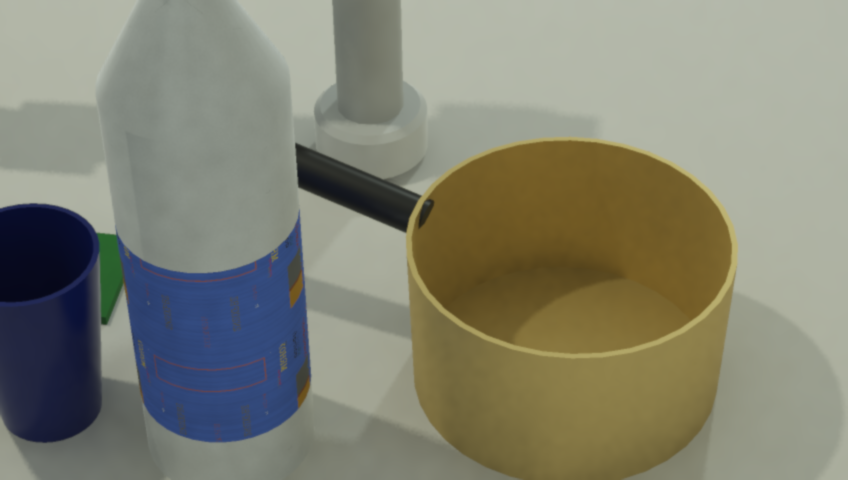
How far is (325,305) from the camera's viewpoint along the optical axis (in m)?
1.140

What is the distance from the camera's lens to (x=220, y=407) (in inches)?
39.07

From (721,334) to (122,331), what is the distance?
33.4 cm

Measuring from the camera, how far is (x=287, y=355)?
3.261ft

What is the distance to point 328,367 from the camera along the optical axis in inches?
43.45

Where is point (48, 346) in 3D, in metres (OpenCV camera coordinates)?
(-0.188, 0.053, 1.009)

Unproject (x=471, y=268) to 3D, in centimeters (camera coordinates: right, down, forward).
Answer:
(2.7, 1.6, 113.4)

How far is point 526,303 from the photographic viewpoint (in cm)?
113.4

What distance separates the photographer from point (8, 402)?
3.428ft

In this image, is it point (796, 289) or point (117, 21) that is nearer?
point (796, 289)

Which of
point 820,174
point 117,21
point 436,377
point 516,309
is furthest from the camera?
point 117,21

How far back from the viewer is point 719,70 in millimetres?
1299

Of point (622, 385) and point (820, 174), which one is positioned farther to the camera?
point (820, 174)

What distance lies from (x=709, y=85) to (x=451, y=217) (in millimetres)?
268

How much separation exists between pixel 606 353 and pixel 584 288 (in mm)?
169

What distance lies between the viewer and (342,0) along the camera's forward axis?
1152 millimetres

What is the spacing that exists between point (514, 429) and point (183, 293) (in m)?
0.188
